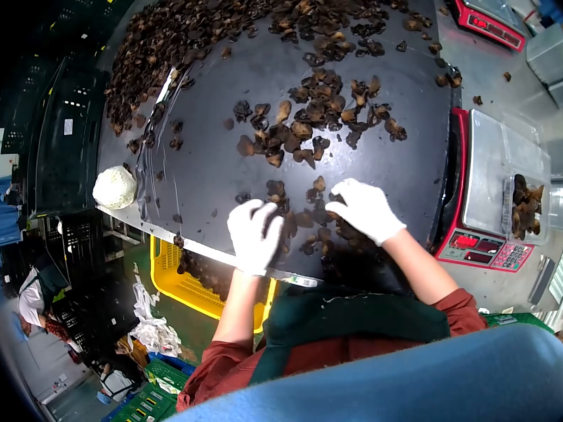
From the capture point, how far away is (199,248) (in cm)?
49.6

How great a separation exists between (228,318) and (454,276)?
0.500 m

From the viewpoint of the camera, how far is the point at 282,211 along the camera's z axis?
0.431 meters

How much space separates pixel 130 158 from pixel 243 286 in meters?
0.548

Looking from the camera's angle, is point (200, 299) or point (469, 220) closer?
point (469, 220)

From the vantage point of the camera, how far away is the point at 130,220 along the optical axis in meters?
0.559

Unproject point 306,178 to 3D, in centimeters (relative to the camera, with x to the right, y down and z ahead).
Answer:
(4.9, -6.3, 41.9)

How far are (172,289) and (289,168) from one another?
816mm

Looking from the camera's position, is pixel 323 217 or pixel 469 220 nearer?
pixel 469 220

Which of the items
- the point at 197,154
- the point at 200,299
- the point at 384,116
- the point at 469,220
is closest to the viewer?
the point at 469,220

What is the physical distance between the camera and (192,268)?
98.3 centimetres

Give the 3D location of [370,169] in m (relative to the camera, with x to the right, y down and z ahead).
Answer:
(0.173, -0.082, 0.394)

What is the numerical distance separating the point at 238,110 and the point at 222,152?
9.9cm

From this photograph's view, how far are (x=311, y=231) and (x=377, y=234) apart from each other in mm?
143

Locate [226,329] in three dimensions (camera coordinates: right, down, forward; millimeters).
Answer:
(-106, 212, 343)

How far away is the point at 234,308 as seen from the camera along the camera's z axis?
0.352 m

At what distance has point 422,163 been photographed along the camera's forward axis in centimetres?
36.8

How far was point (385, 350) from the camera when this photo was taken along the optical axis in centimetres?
17.9

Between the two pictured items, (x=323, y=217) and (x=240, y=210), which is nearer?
(x=240, y=210)

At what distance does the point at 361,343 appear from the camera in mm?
195

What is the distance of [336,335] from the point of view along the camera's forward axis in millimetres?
210

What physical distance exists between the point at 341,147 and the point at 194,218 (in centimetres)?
36.9

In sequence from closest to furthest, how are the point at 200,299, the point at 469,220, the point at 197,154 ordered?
the point at 469,220 → the point at 197,154 → the point at 200,299
